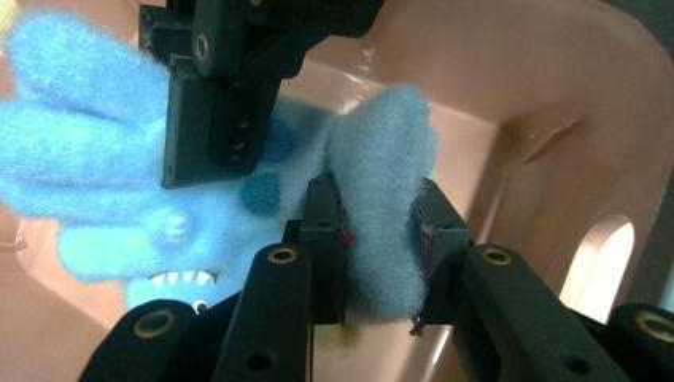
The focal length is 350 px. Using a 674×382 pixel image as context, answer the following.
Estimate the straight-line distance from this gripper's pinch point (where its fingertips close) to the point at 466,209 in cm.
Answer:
6.7

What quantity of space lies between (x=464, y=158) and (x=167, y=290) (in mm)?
135

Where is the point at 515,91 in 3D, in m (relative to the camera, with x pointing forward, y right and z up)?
(0.140, 0.073, 0.041)

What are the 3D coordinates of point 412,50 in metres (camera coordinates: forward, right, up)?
(0.147, 0.032, 0.060)

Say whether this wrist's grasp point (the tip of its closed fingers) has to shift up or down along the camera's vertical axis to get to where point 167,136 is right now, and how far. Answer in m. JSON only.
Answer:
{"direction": "up", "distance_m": 0.021}

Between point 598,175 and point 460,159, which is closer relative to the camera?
point 598,175

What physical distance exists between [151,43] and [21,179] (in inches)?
1.88

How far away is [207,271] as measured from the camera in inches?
3.72

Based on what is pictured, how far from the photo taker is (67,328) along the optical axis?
161 millimetres

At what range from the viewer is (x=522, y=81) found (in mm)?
133

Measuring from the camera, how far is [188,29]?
0.086m

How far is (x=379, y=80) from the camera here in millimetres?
178

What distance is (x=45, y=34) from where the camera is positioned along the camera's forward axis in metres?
0.076

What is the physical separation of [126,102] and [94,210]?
1.34 inches

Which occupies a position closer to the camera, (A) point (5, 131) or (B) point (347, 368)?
(A) point (5, 131)

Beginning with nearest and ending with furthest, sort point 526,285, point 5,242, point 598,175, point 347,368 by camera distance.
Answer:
1. point 526,285
2. point 598,175
3. point 347,368
4. point 5,242

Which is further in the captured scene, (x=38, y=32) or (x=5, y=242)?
(x=5, y=242)

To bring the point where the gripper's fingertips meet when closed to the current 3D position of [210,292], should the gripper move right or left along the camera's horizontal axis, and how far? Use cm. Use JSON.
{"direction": "left", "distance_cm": 4.4}

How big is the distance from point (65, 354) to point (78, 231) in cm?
7.9

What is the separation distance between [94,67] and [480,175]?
149 millimetres

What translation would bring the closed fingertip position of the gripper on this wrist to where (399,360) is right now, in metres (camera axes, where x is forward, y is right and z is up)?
(0.036, 0.018, -0.066)

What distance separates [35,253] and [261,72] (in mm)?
207

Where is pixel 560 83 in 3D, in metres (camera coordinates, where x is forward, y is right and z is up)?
(0.120, 0.078, 0.038)

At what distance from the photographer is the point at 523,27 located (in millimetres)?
110

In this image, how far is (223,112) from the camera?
7.9 centimetres

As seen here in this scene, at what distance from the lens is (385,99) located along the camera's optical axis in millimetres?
90

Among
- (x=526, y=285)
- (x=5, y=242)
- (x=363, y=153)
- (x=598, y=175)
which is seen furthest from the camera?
(x=5, y=242)
